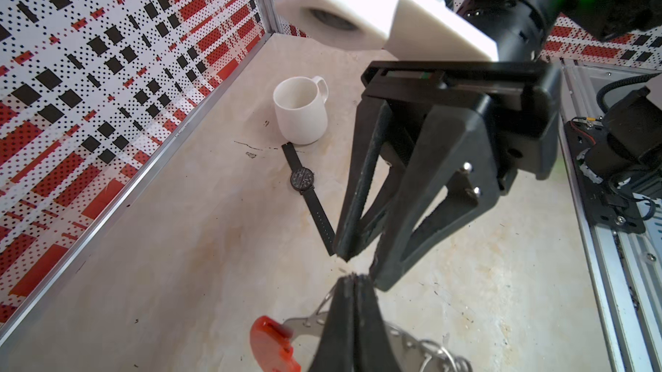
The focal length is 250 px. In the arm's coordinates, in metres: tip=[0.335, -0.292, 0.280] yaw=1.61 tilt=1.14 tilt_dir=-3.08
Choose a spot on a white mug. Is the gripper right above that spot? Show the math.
White mug: at (300, 95)
Where the gripper would land: (363, 339)
Gap right in the image ~ -0.103 m
Gap up in the image ~ 0.347 m
Image right, in the arm's axes = (cos(yaw), sin(yaw)) = (cos(1.61), sin(1.61)) = (-0.039, 0.999)
Image up, in the arm's axes = (-sin(yaw), cos(yaw)) = (-0.999, -0.039)
Move = gap right * image right + gap up * image up = -0.103 * (-0.039, 0.999) + 0.347 * (-0.999, -0.039) = (-0.343, -0.116) m
Goal = tip + move = (0.335, -0.292) + (-0.343, -0.116) = (-0.008, -0.408) m
Distance to move = sqrt((-0.343)**2 + (-0.116)**2) = 0.362 m
Lined up (within 0.02 m)? 0.362 >= 0.02, so no
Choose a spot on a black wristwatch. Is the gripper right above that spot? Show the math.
Black wristwatch: at (303, 176)
Where the gripper would land: (363, 339)
Gap right in the image ~ -0.097 m
Gap up in the image ~ 0.216 m
Image right, in the arm's axes = (cos(yaw), sin(yaw)) = (cos(1.61), sin(1.61)) = (-0.039, 0.999)
Image up, in the arm's axes = (-sin(yaw), cos(yaw)) = (-0.999, -0.039)
Move = gap right * image right + gap up * image up = -0.097 * (-0.039, 0.999) + 0.216 * (-0.999, -0.039) = (-0.212, -0.105) m
Goal = tip + move = (0.335, -0.292) + (-0.212, -0.105) = (0.123, -0.397) m
Distance to move = sqrt((-0.212)**2 + (-0.105)**2) = 0.237 m
Lined up (within 0.02 m)? 0.237 >= 0.02, so no
